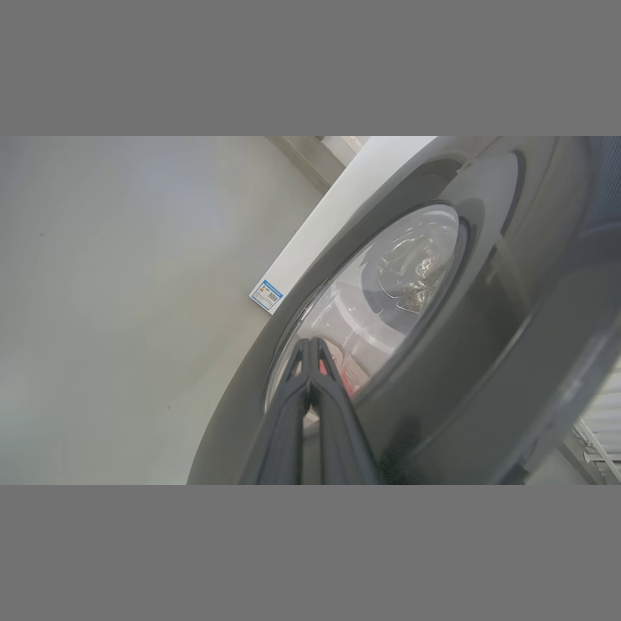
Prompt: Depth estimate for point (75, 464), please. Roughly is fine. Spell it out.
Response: four hundred thirteen millimetres

